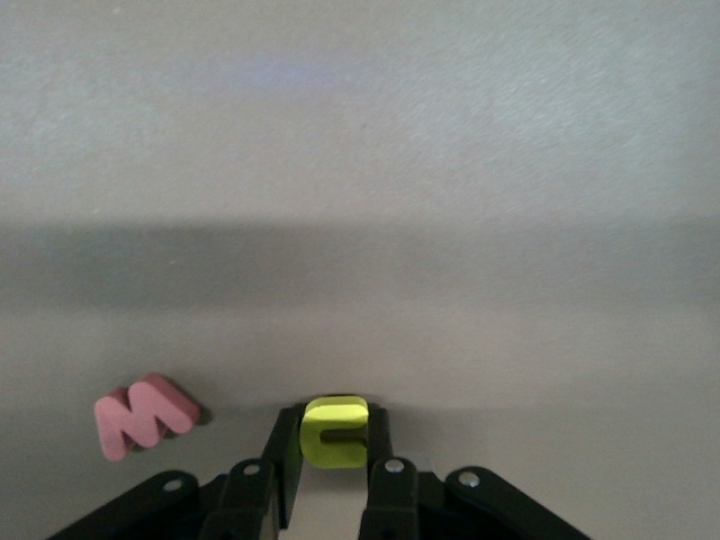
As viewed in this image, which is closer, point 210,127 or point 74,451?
point 210,127

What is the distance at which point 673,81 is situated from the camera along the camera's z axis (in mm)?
139

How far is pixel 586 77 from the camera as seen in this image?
0.139m

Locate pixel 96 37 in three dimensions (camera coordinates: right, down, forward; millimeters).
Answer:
(-84, -74, 137)

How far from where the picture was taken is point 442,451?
0.542 ft

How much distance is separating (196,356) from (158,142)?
0.075 meters

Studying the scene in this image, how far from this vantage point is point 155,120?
0.464 feet

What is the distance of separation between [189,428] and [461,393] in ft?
0.329

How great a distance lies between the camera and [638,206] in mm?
147

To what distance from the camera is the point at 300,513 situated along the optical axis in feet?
0.561

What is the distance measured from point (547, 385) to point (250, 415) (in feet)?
0.364

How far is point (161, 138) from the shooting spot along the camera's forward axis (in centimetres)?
14.3

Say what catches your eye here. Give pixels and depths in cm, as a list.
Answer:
- red letter [144, 414]: 15.6 cm
- yellow-green letter [335, 431]: 14.8 cm

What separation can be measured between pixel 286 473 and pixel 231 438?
4.6 cm

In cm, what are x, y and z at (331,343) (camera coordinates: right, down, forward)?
(-1.1, 2.6, 15.7)

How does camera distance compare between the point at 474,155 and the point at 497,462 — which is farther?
the point at 497,462

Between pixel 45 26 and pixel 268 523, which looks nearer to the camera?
pixel 268 523

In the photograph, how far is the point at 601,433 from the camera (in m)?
0.164
